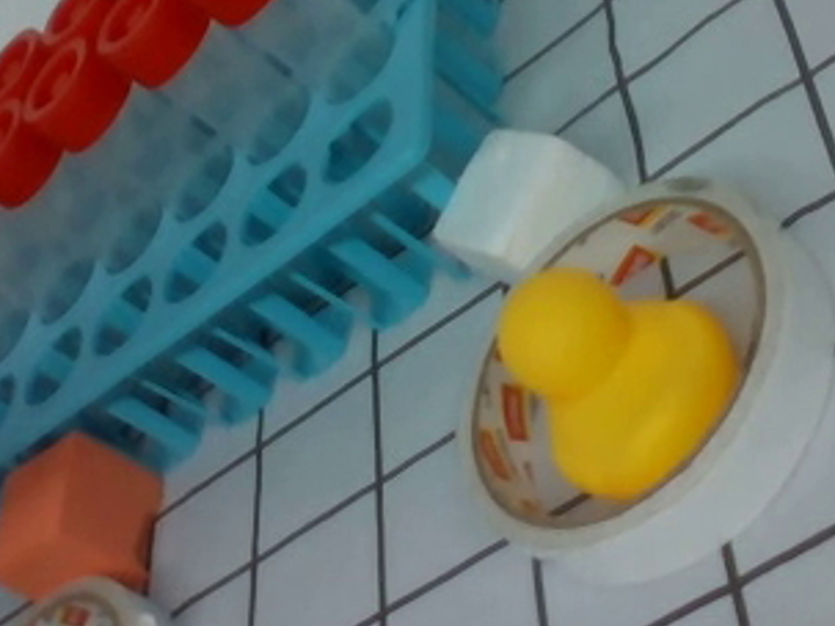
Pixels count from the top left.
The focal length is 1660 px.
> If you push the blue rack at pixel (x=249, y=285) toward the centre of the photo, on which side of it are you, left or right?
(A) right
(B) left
B
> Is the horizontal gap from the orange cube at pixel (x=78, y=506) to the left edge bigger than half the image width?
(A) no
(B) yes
A
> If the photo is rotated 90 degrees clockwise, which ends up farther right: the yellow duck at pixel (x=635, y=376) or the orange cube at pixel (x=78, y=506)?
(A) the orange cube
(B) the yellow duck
B
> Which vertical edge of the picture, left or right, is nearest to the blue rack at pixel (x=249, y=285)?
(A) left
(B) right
A
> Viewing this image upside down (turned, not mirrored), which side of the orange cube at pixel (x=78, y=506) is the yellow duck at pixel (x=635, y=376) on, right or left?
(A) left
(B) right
A
